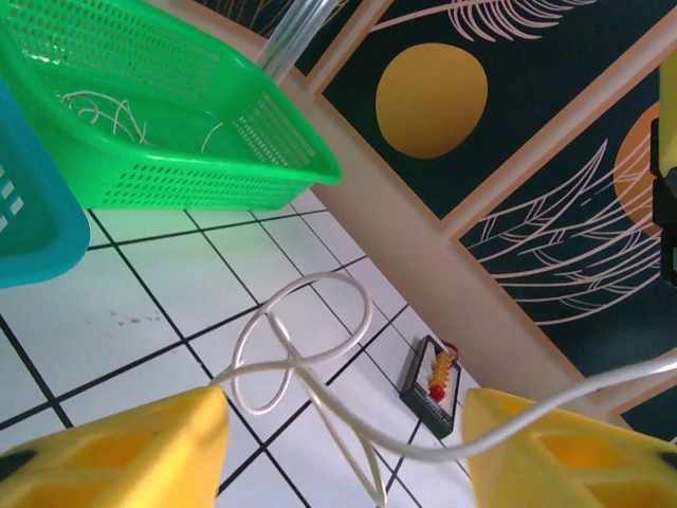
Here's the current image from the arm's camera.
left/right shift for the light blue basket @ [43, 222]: Left 13.7 centimetres
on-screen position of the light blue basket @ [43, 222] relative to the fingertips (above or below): Above
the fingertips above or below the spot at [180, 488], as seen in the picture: Above
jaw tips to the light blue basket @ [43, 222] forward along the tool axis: 10.8 centimetres
